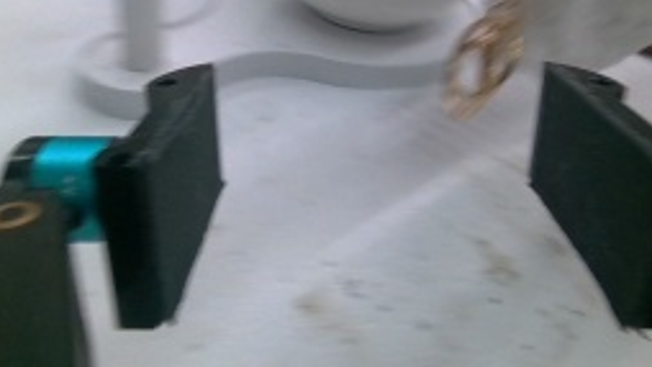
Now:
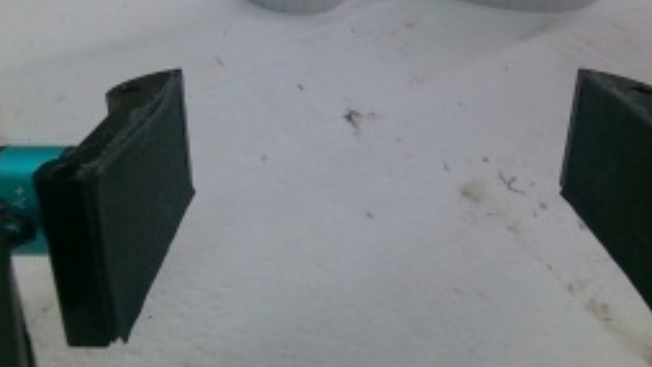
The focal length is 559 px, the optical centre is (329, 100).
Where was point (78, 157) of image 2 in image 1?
on the gripper
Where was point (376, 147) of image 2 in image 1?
[212, 263]
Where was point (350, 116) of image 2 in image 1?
hidden
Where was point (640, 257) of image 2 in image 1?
on the gripper
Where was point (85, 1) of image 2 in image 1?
out of view
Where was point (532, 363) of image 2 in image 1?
out of view
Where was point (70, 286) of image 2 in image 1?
on the gripper
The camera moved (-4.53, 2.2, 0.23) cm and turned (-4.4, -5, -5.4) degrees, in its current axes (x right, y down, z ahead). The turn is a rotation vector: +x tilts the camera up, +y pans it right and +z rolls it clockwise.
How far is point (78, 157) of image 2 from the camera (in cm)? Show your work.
Same point in image 1: it moves with the camera, so can't triangulate
Depth by eye ≈ 7.6 cm
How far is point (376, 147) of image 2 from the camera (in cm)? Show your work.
Same point in image 1: (212, 263)
Lens distortion: small
Without the rotation = (212, 263) rotated by (4.4, 5, 5.4) degrees = (251, 206)
Parallax in x = 251 - 376 = -125 px
Pixels from centre = 251 - 329 = -78 px
Depth = (focal length × move right - pixels from centre × move ahead) / parallax = (559 × (-4.53) - (-78) × 0.23) / (-125) = (-2532.27 - (-17.94)) / (-125) = -2514.33 / (-125) = 20.1 cm
